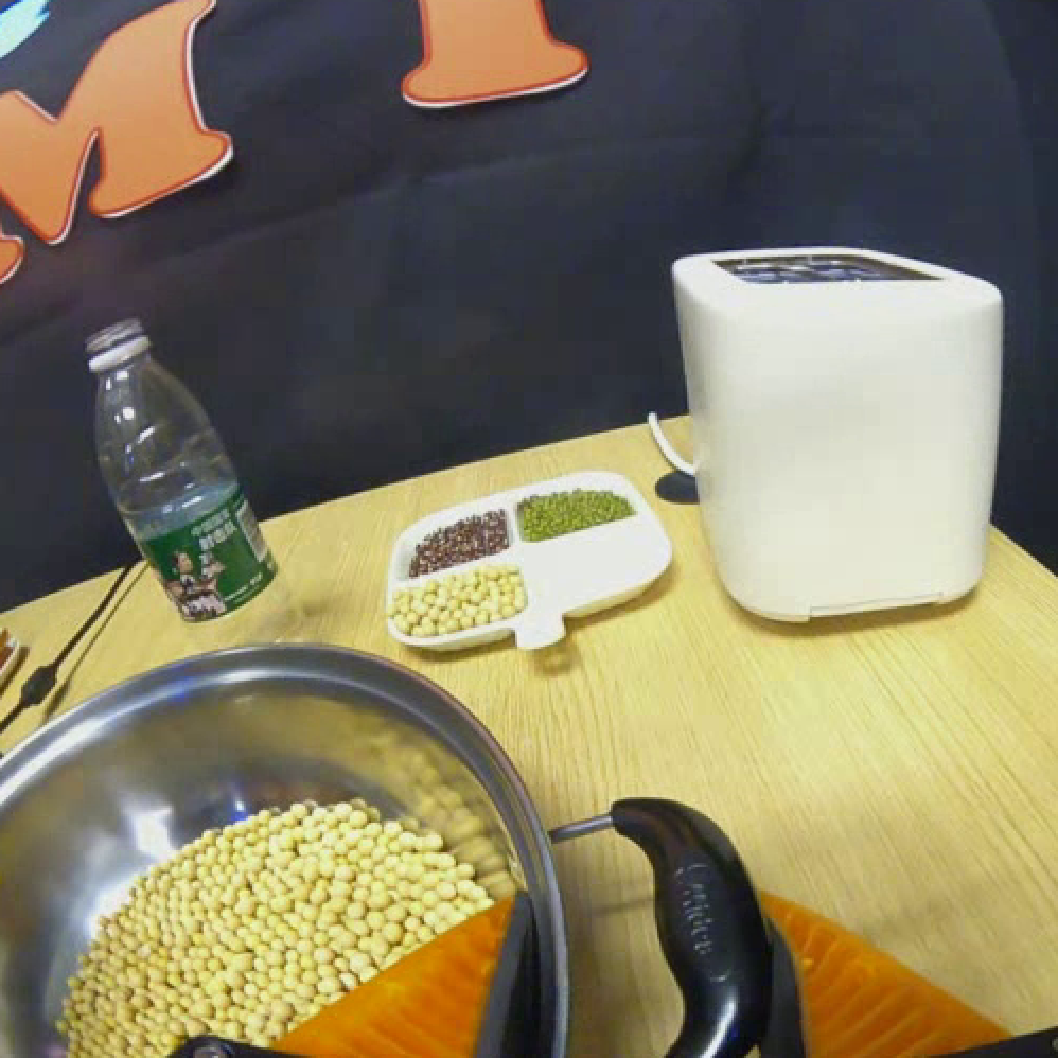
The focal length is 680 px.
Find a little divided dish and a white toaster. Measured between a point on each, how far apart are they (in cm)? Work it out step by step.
Little divided dish: pixel (584, 567), depth ≈ 34.4 cm
White toaster: pixel (838, 338), depth ≈ 21.1 cm
Difference across the image ≈ 12.6 cm
Depth difference = 34.4 - 21.1 = 13.3 cm
Straight-line distance = √(difference across the image² + depth difference²) = √(12.6² + 13.3²) = 18.3 cm
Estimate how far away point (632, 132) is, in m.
0.465
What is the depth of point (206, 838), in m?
0.204
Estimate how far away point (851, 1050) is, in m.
0.074
